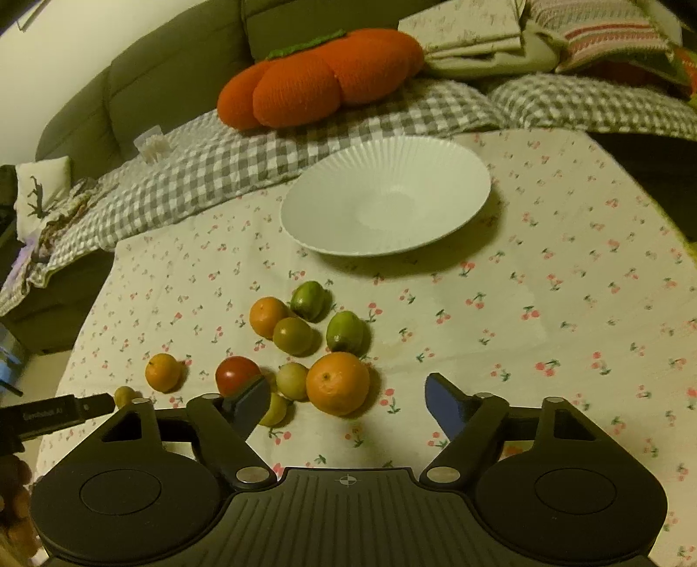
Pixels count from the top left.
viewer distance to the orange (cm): 19.4
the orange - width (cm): 4.1
